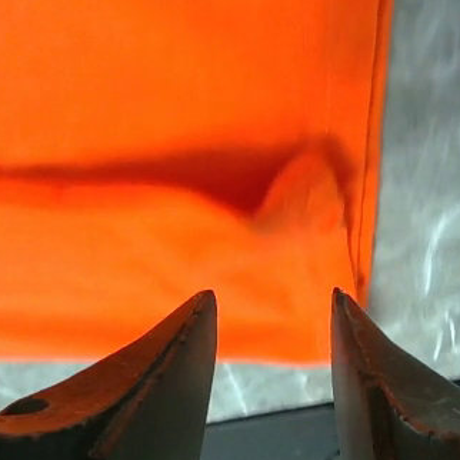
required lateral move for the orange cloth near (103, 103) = left
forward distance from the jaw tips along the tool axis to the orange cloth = 0.04 m
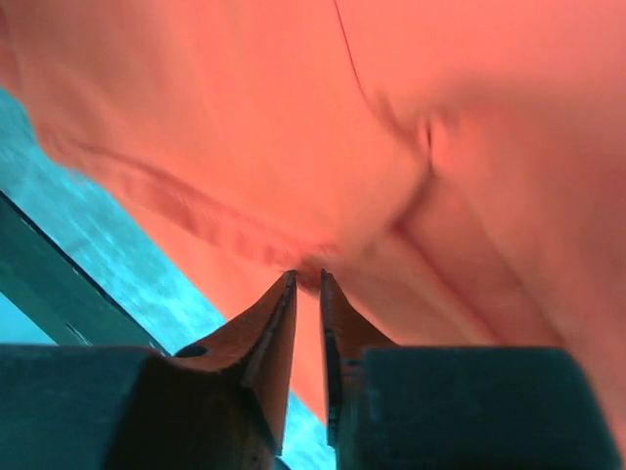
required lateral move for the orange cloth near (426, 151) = right
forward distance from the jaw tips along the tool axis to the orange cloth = 0.01 m
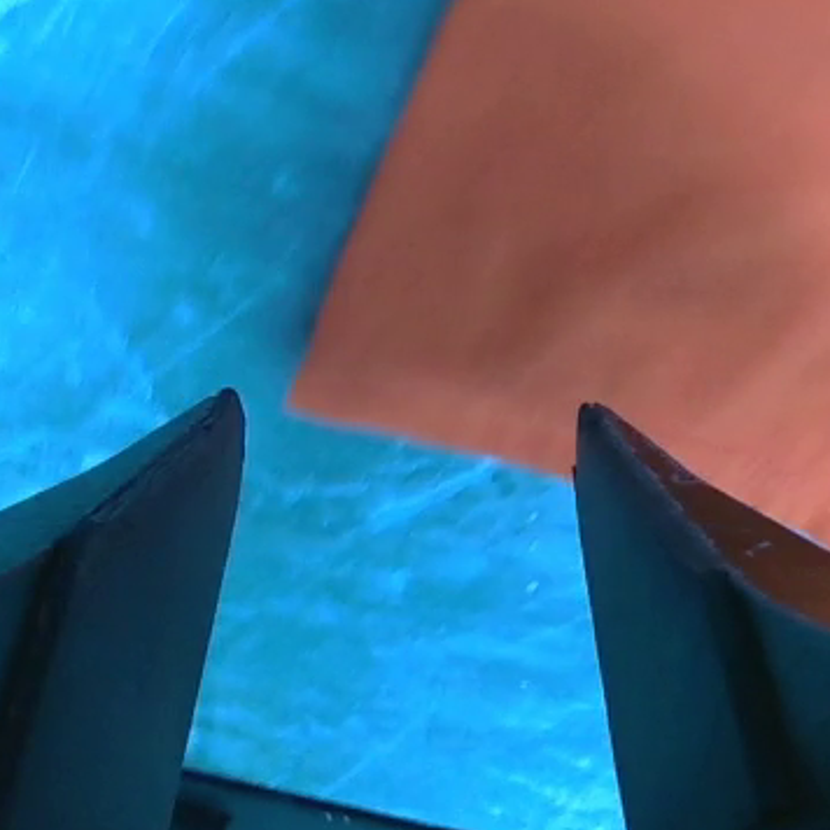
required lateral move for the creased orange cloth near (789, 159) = right
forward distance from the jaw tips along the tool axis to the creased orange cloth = 0.05 m
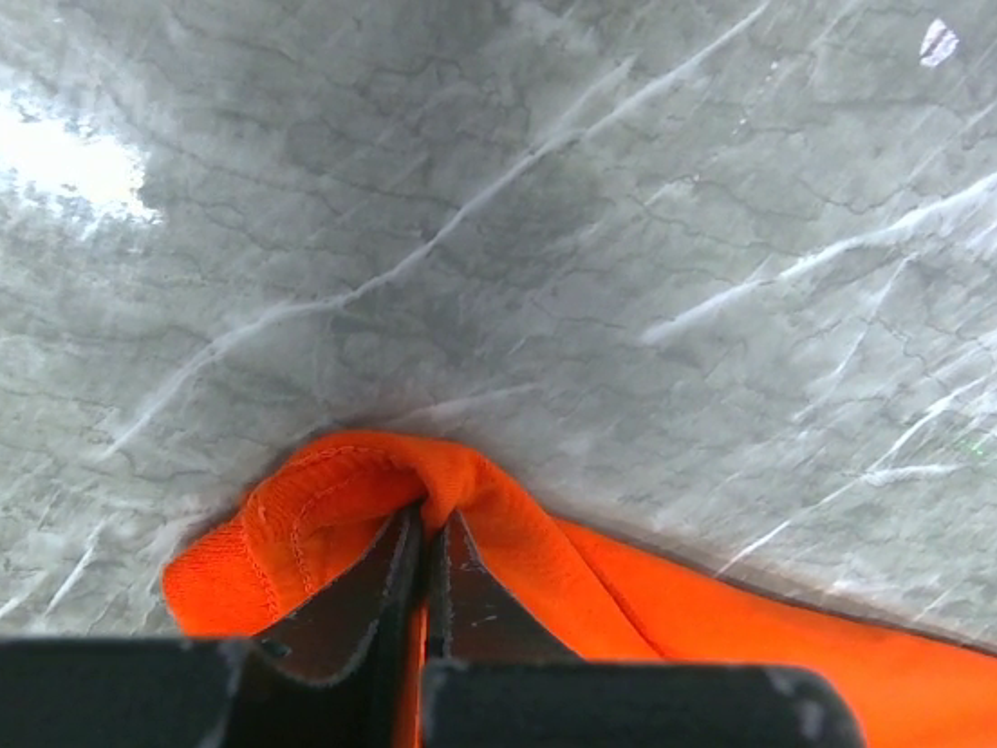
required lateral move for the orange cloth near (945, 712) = right
